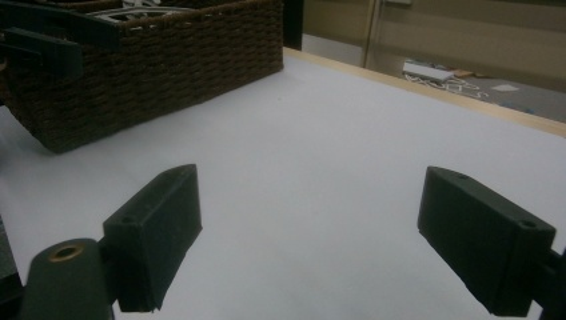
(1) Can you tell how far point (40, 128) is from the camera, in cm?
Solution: It's roughly 31.0 cm from the lens.
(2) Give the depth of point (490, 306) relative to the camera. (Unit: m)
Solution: About 0.073 m.
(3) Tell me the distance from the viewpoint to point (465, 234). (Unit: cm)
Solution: It's roughly 8.1 cm from the lens.
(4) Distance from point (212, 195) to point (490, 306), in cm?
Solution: About 23.0 cm apart.
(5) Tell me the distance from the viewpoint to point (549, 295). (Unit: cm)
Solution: Approximately 6.4 cm.
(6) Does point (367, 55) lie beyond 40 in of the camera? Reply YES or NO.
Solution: YES
